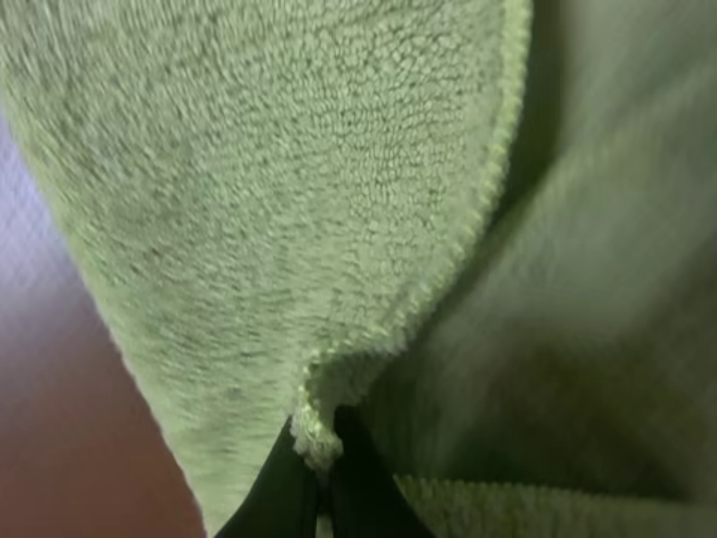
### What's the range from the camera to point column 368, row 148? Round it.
about 11 cm

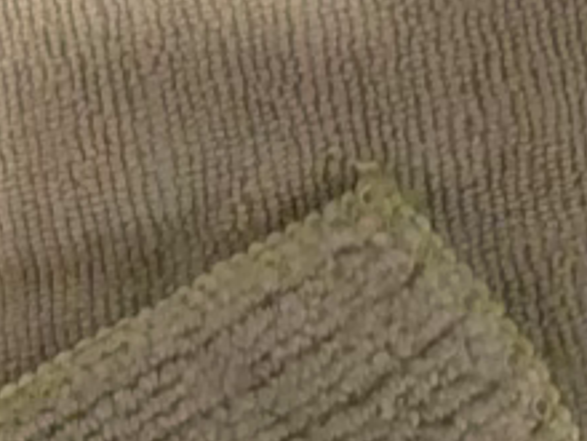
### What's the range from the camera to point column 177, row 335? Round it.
about 11 cm

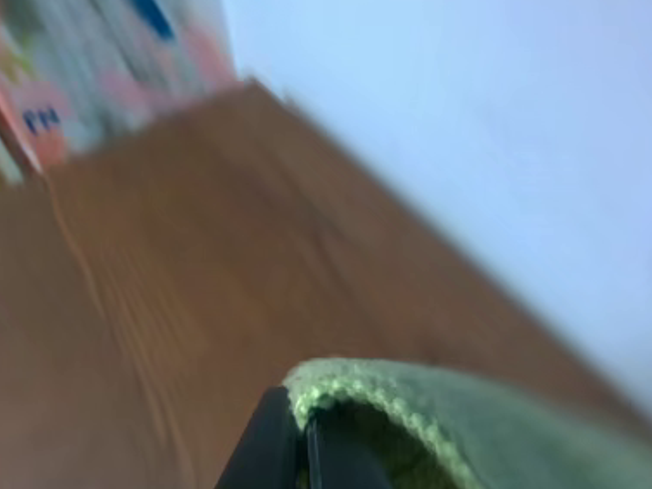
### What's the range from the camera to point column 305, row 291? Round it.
about 60 cm

